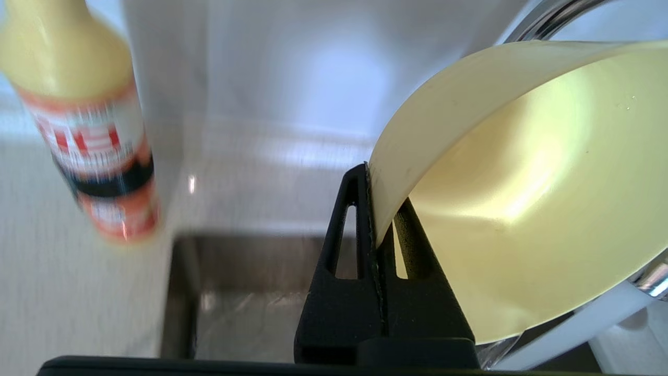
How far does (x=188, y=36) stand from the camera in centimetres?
28.9

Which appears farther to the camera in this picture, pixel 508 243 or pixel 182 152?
pixel 182 152

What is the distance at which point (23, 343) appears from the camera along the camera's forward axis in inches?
9.97

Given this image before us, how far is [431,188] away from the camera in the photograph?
16.4cm

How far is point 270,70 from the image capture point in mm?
327

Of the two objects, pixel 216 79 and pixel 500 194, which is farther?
pixel 216 79

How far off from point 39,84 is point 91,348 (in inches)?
8.15

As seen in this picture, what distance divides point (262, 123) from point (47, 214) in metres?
0.22

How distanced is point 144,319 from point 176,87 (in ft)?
0.70

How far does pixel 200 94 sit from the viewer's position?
13.24 inches

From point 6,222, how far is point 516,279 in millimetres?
394

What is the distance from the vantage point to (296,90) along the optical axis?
0.35m

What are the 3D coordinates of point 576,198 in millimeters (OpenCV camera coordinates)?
(105, 3, 148)

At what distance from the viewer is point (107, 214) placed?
0.25m

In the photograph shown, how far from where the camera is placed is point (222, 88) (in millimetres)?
335

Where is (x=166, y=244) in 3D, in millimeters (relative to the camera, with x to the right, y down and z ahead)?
(-162, 50, 318)

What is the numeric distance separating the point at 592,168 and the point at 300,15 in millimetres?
244

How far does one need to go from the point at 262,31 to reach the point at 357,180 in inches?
9.09

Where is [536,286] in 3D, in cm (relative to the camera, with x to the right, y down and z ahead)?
(8.7, 4.1, 14.7)

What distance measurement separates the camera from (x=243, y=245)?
0.37 metres
